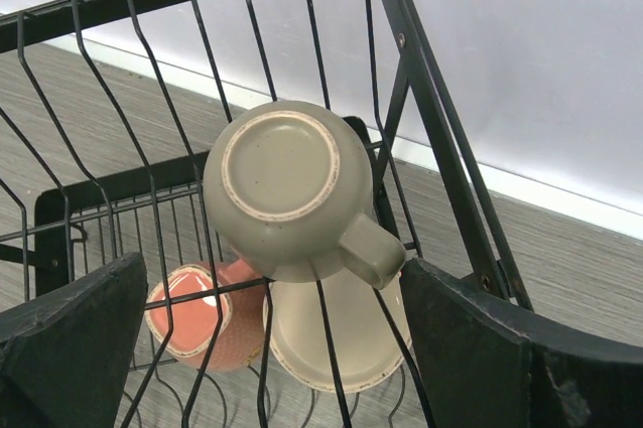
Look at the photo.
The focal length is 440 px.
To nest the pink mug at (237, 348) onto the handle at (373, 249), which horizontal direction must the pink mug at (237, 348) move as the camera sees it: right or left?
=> Right
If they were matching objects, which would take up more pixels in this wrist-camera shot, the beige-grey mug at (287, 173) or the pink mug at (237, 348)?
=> The beige-grey mug
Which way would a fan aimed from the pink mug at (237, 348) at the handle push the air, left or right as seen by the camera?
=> Right
